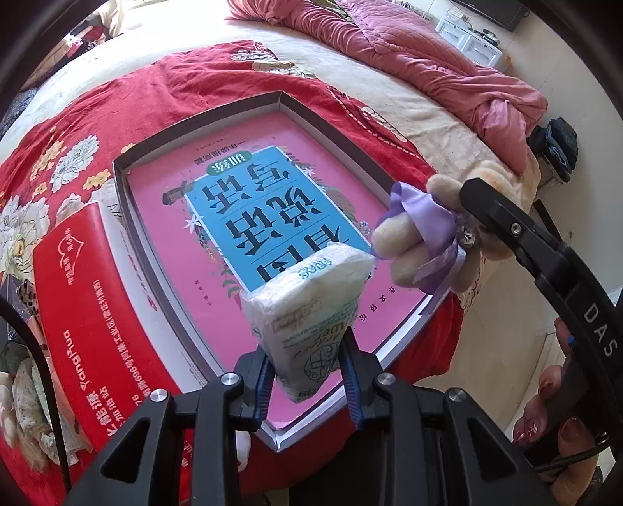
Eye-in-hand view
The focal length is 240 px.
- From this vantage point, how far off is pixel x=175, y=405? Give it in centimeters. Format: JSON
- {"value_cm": 6.5}
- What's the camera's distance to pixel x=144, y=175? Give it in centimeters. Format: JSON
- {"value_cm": 19.2}
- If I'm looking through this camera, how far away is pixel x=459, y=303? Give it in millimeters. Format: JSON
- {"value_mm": 221}
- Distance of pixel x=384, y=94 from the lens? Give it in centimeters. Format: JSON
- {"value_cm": 35.2}
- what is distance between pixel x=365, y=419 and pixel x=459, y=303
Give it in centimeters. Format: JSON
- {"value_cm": 21.3}
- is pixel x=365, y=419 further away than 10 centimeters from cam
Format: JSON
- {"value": false}
